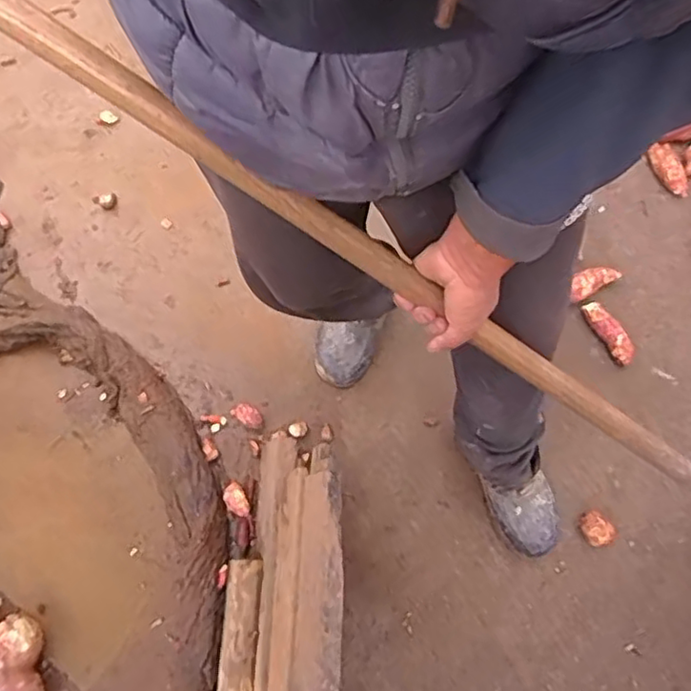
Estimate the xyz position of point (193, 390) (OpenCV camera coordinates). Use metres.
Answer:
(-0.312, 0.093, 1.324)

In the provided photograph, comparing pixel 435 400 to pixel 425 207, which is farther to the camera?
pixel 435 400

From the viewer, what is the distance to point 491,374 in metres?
1.035

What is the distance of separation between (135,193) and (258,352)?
49.5 centimetres

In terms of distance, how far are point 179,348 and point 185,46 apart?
1004mm

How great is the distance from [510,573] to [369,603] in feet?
0.890

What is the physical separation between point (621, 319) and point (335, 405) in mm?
629

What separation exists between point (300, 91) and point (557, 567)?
3.570 ft

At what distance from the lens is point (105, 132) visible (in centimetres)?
155.8

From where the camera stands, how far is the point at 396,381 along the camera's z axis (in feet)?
4.317

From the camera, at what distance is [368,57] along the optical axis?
1.136 feet

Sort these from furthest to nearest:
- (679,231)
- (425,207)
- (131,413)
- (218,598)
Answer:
(679,231), (131,413), (218,598), (425,207)

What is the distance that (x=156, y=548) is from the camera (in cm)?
123.7

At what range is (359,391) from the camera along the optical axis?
131.6 cm

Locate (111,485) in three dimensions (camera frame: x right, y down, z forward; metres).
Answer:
(-0.474, 0.284, 1.298)

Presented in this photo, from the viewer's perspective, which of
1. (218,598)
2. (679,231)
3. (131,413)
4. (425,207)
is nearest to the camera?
(425,207)

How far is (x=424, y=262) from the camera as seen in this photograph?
0.644m

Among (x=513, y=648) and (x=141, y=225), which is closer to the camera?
(x=513, y=648)

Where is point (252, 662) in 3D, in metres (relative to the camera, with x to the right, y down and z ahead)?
(-0.160, 0.545, 1.086)

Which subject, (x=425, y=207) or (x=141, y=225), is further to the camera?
(x=141, y=225)

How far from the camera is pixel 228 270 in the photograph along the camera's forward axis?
1414 millimetres

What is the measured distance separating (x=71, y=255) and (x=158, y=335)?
28.4cm

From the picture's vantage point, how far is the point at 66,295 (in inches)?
55.70
